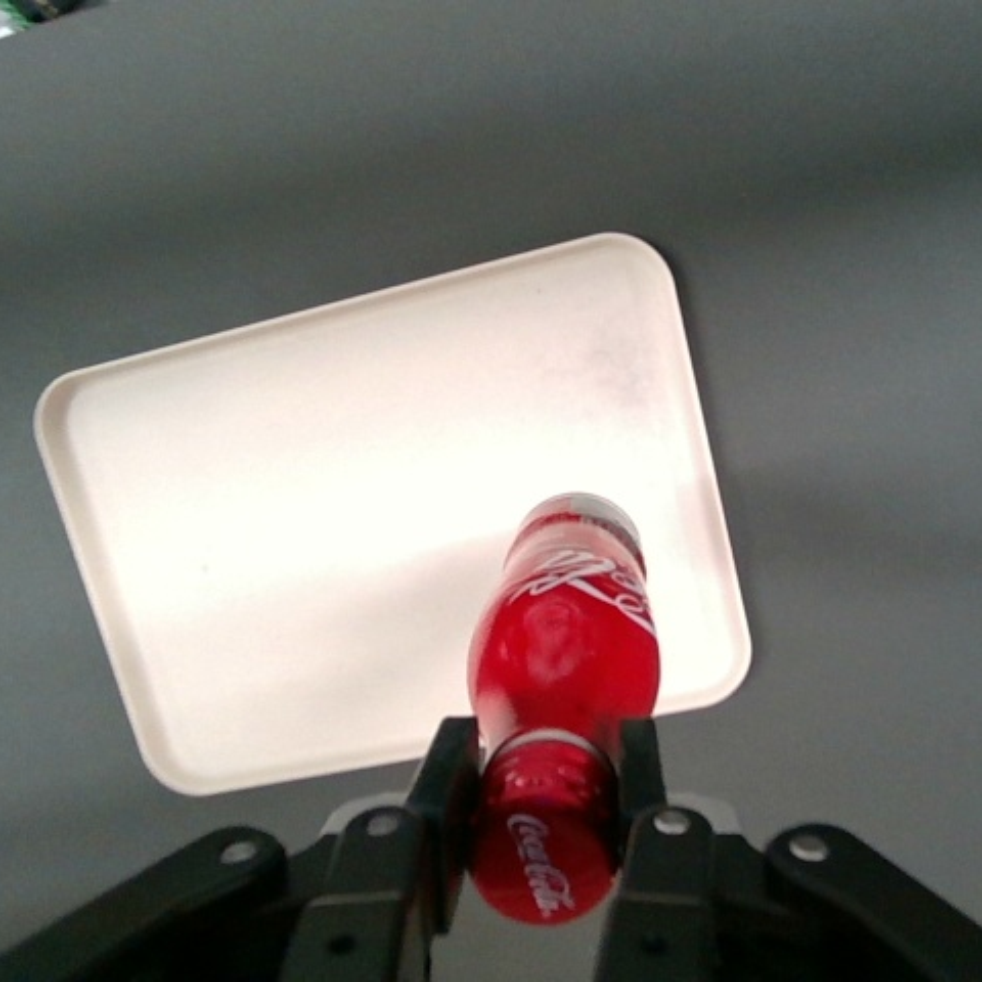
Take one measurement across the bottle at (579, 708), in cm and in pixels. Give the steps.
True size ≈ 4.1 cm
Edge pixels: (473, 708), (651, 708)
Size in the image = 651 - 473 = 178 px
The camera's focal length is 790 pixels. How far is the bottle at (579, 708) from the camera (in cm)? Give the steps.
Distance from the camera = focal length · true size / size in the image = 790 · 4.1 / 178 = 18.2 cm
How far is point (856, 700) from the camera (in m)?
0.448
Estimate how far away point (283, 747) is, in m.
0.481
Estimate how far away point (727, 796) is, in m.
0.464
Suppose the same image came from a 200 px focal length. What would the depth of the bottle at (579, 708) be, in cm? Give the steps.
Distance from the camera = focal length · true size / size in the image = 200 · 4.1 / 178 = 4.6 cm
